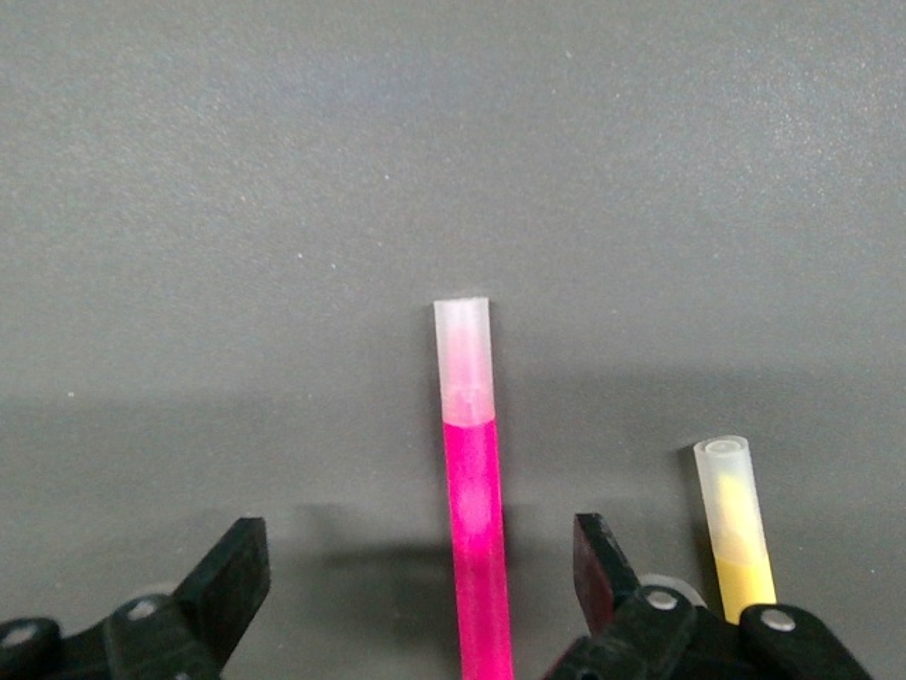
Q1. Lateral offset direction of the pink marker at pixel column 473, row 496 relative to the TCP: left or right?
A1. Right

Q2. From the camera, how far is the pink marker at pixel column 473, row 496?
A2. Around 0.157 meters

